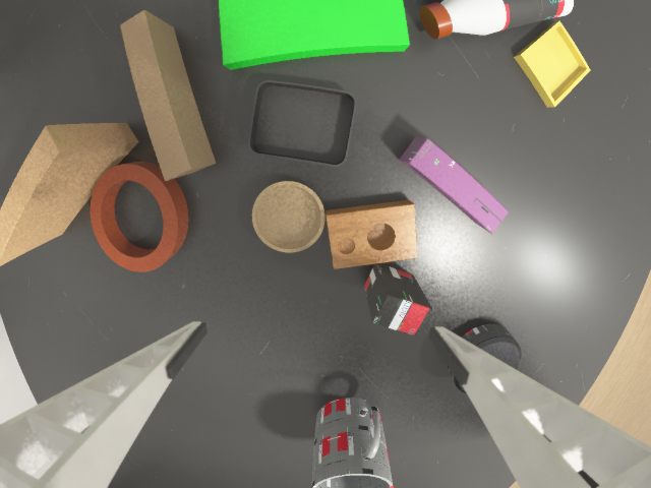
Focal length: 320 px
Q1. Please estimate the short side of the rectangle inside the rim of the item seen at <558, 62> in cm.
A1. 5 cm

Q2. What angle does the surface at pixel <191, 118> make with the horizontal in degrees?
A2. 90 degrees

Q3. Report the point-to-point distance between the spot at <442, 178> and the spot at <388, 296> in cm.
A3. 10 cm

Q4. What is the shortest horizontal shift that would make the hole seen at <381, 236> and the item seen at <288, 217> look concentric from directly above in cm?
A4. 8 cm

